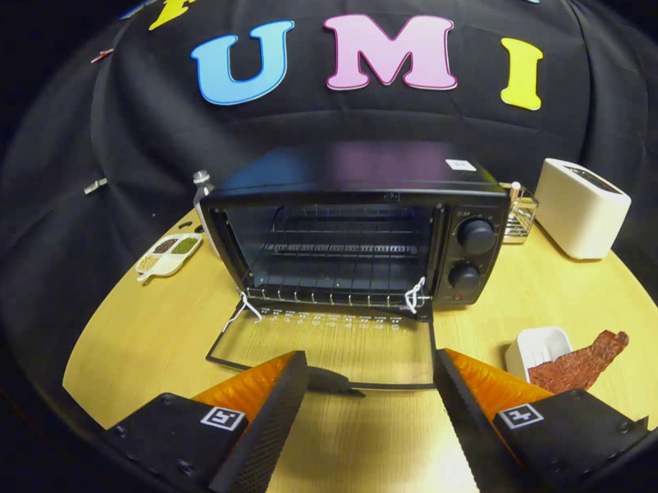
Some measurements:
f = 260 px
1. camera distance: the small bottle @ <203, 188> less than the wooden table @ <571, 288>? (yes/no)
No.
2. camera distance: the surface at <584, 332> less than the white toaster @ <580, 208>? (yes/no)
Yes.
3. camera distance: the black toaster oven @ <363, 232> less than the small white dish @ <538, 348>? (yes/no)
No.
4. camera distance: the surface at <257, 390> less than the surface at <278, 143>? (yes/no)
Yes.
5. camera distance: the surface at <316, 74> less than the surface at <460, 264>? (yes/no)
No.
